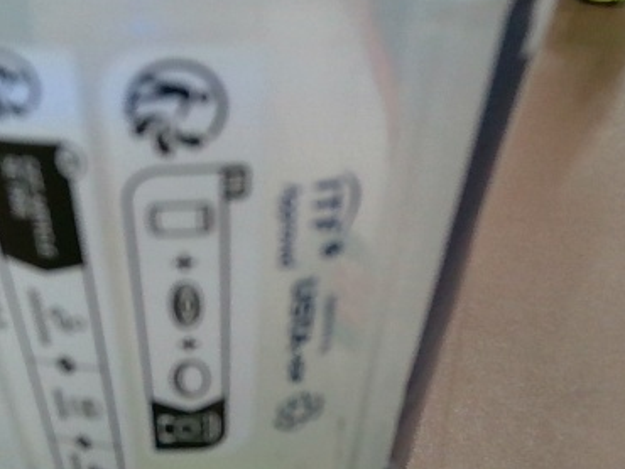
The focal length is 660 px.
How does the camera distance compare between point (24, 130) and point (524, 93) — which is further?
point (524, 93)

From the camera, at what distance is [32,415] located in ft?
0.23

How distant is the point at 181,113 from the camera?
0.05 meters

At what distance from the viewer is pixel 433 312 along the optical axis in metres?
0.08

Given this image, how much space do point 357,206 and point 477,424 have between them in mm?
195

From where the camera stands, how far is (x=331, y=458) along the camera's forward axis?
0.08 meters

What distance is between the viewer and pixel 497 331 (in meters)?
0.27

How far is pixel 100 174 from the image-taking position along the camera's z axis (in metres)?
0.06

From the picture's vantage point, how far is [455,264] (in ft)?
0.26

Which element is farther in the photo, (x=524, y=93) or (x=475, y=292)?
(x=524, y=93)

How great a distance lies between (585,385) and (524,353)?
23 mm

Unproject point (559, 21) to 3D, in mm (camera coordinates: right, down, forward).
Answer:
(164, -143, 455)

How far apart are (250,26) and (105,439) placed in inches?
1.86

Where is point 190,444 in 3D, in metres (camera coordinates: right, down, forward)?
(-0.014, 0.023, 0.072)

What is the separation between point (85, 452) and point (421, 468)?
0.572 ft

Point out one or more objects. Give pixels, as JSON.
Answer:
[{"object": "clear tennis ball can", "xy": [188, 161]}]

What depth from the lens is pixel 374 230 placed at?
66 millimetres

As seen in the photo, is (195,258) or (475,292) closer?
(195,258)
